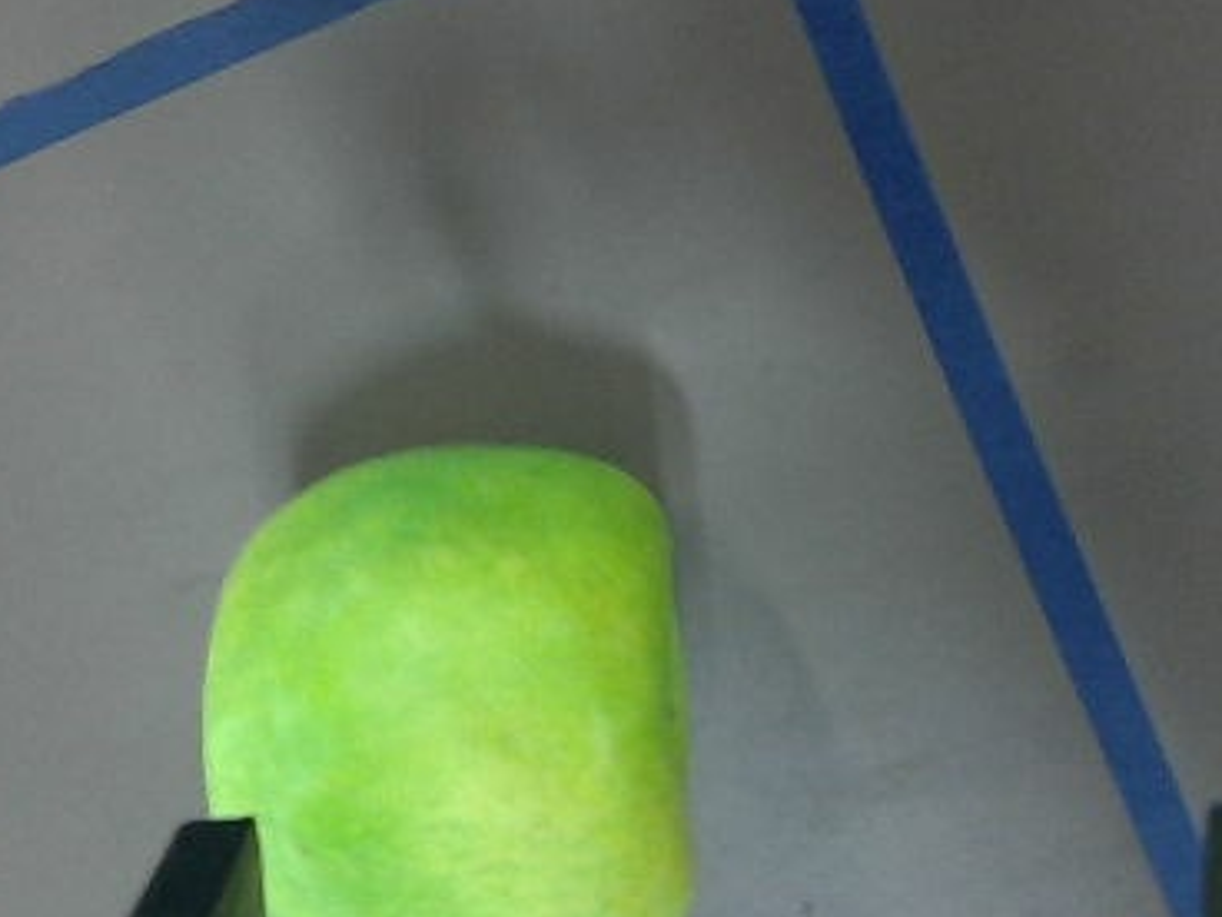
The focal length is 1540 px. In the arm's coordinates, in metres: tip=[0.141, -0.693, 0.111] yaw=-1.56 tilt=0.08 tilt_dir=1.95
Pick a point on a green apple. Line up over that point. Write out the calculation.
Green apple: pixel (443, 682)
Spot straight below the gripper: (725, 530)
Error right in the image ≈ -0.037 m
Error up in the image ≈ -0.001 m
Image right, in the arm's axes = (cos(yaw), sin(yaw)) = (cos(-1.56), sin(-1.56)) = (0.011, -1.000)
Image up, in the arm's axes = (-sin(yaw), cos(yaw)) = (1.000, 0.011)
Move = error right × image right + error up × image up = -0.037 × (0.011, -1.000) + (-0.001) × (1.000, 0.011) = (-0.001, 0.037) m
Target = tip + move = (0.141, -0.693) + (-0.001, 0.037) = (0.140, -0.656) m
Length of the move = √((-0.001)² + 0.037²) = 0.037 m
Lined up before the move (within 0.02 m)? 0.037 ≥ 0.02, so no
